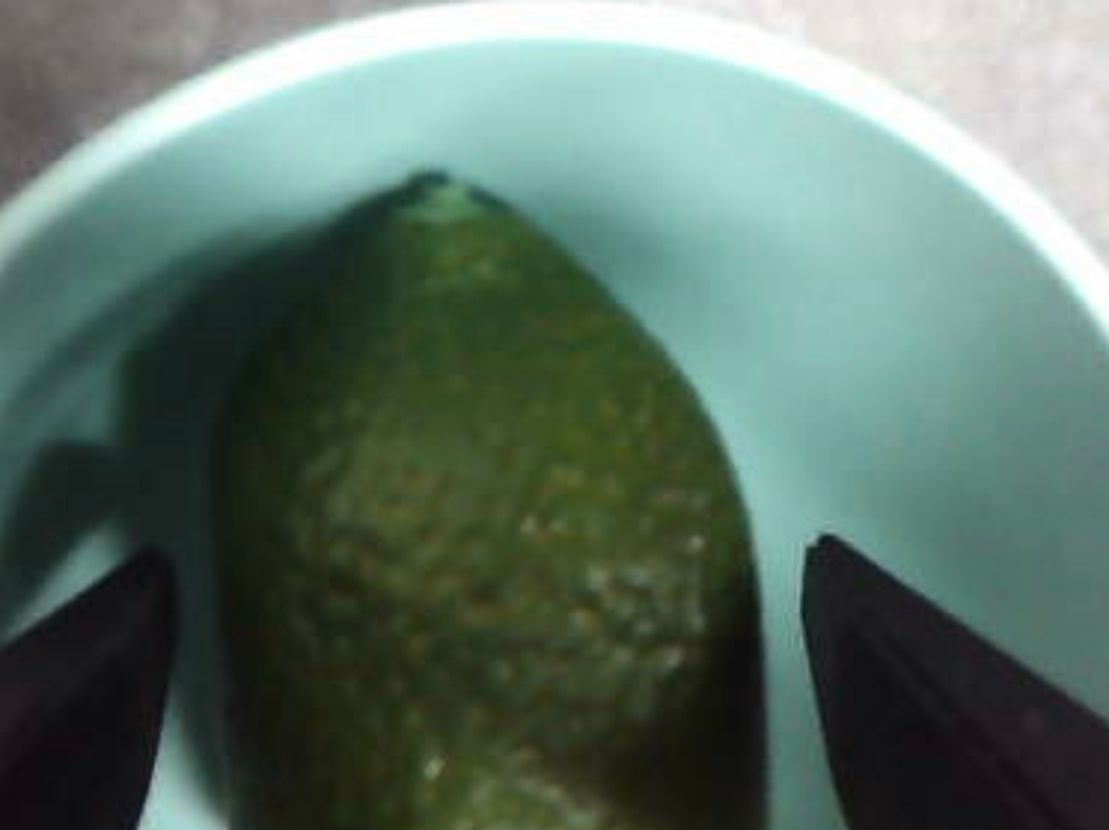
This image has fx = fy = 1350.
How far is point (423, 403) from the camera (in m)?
0.108
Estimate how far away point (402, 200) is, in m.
0.128
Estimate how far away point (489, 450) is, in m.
0.106
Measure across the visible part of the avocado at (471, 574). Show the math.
True span ≈ 4.5 cm
Endpoints: (215, 574), (753, 574)
Span in the image = 753 - 215 = 538 px
